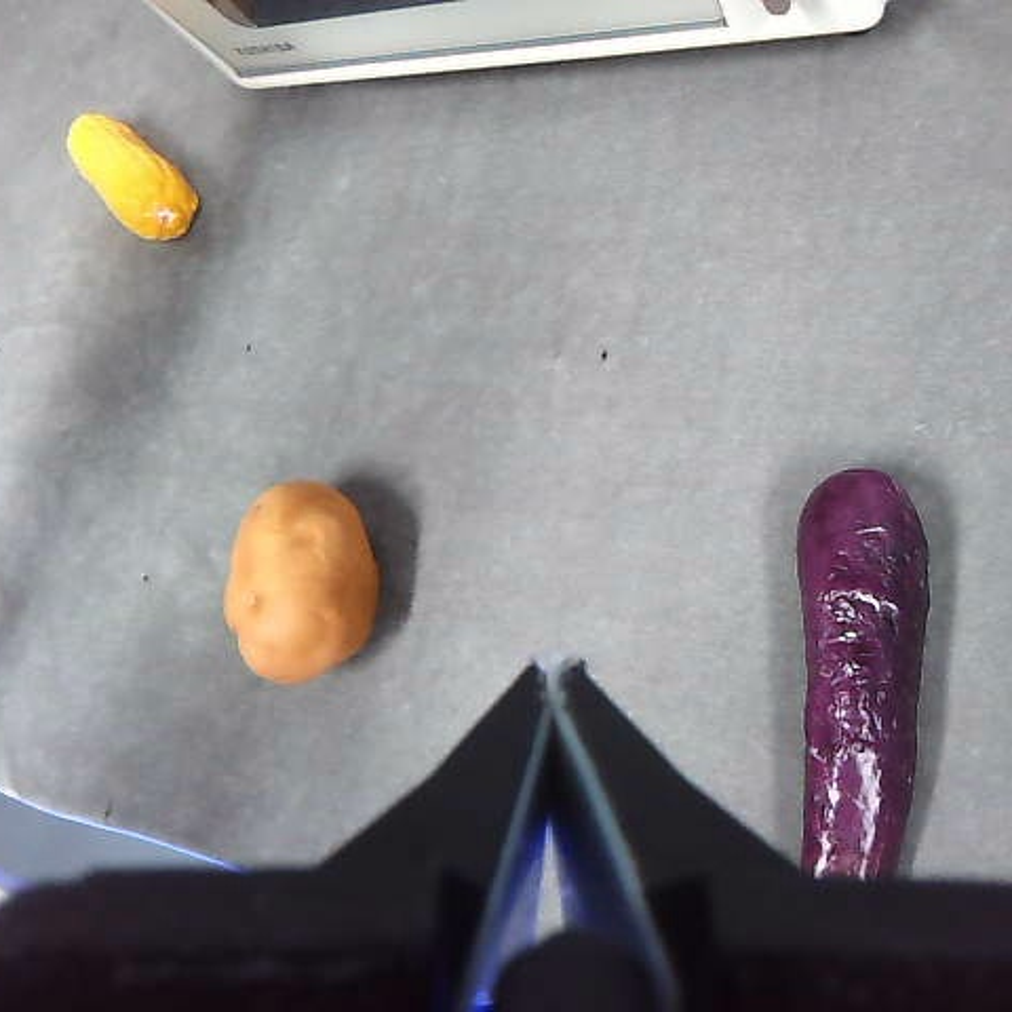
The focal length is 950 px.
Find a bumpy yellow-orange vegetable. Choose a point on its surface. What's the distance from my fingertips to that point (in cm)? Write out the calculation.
Where the fingertips would meet: at (560, 686), depth ≈ 13.4 cm
Bumpy yellow-orange vegetable: at (133, 176), depth ≈ 55.0 cm
Ahead = object depth − fingertip depth = 55.0 − 13.4 = 41.6 cm
Right of the fingertips ≈ -24.6 cm
Down from the fingertips ≈ -21.4 cm
Total distance = √(ahead² + right² + down²) = √(41.6² + (-24.6)² + (-21.4)²) = 52.9 cm
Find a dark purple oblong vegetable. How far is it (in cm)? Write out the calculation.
Pixel: (861, 667)
Edges: (806, 673), (920, 673)
Size in pixels = 920 − 806 = 114 px
Physical size ≈ 3.7 cm
Distance from the camera = focal length × physical size / size in pixels = 950 × 3.7 / 114 = 30.8 cm
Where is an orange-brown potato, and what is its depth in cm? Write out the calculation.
Pixel: (302, 582)
Edges: (302, 481), (302, 682)
Size in pixels = 682 − 481 = 201 px
Physical size ≈ 8.9 cm
Distance from the camera = focal length × physical size / size in pixels = 950 × 8.9 / 201 = 42.1 cm
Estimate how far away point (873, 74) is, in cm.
41.3
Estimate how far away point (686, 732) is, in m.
0.368
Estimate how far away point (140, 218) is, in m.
0.550
